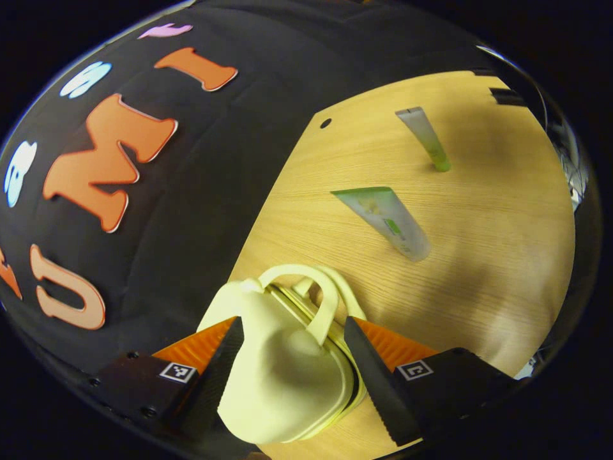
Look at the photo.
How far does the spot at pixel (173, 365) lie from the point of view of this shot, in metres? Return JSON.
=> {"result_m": 0.059}
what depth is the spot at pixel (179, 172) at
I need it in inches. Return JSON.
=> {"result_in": 19.4}
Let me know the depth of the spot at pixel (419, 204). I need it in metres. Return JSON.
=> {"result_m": 0.299}
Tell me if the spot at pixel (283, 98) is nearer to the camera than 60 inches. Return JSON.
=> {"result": true}
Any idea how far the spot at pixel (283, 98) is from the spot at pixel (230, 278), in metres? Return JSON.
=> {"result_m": 0.812}
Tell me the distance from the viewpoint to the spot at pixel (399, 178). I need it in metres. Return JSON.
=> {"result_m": 0.351}
